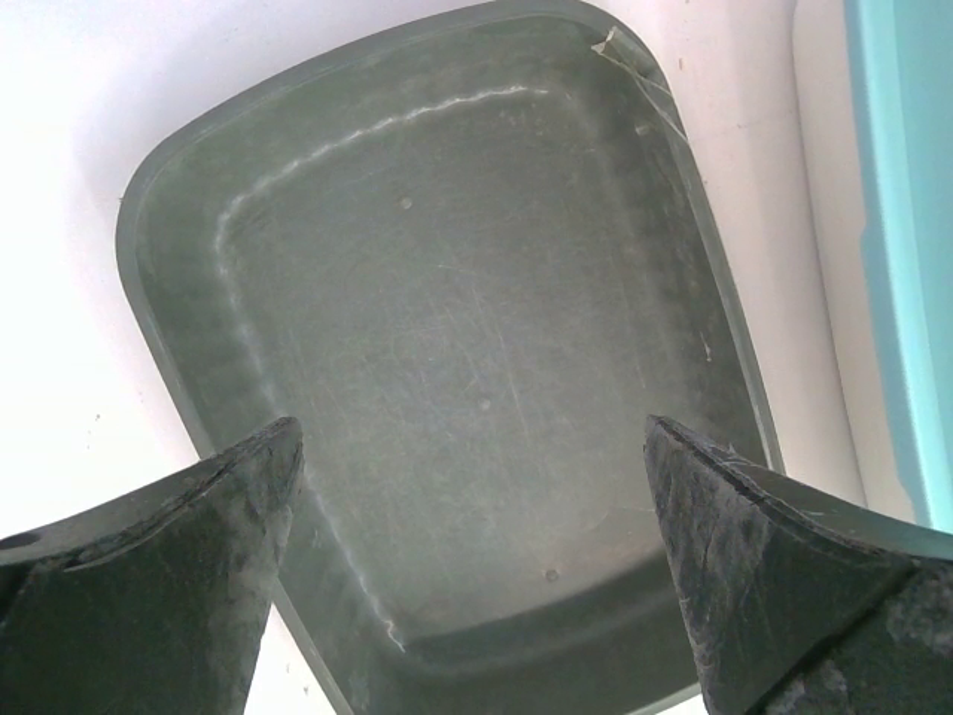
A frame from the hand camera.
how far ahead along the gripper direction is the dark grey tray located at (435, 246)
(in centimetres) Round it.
Still 17cm.
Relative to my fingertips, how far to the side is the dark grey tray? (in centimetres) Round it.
Around 2cm left.
